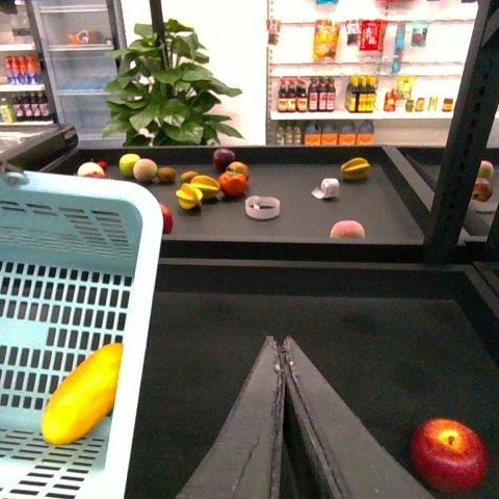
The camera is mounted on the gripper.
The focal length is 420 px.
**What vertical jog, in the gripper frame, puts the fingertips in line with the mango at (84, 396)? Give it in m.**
Down by 0.266 m

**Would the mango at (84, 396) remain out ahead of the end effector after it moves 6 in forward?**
Yep

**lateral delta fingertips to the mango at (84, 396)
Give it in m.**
Left by 0.162 m

